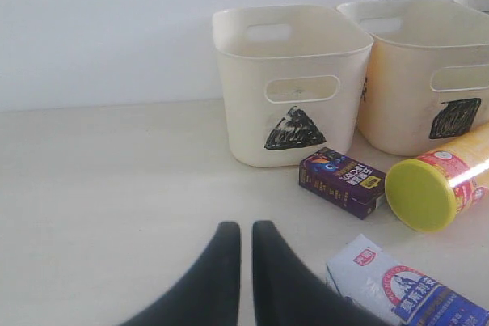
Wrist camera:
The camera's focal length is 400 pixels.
Input: Measured horizontally, which side edge of the photo is a shorter distance from the purple carton located at (x=350, y=184): left or right?
Output: Right.
Input: Shifting the gripper to the camera's left: is that moving closer to the yellow tube?
Output: No.
Input: Scanning sideways across the image, starting from which edge, left or right, would the yellow tube turn up later?
Output: Left.
